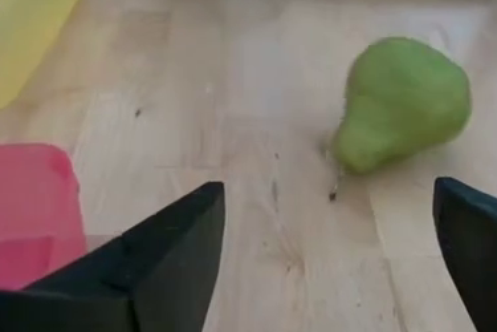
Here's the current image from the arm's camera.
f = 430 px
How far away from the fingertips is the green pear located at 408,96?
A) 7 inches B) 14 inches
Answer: A
